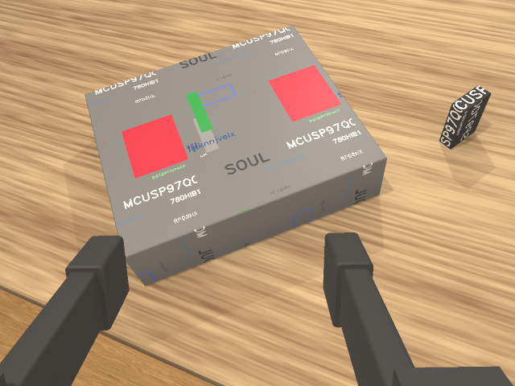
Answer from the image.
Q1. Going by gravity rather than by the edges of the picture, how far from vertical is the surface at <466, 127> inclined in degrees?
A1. 0°

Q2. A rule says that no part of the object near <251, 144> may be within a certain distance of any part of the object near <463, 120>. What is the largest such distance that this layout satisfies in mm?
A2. 80 mm

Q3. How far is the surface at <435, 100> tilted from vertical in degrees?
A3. 90°

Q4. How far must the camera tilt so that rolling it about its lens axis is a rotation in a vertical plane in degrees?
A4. 56°

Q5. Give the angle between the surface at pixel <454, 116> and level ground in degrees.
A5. 90°

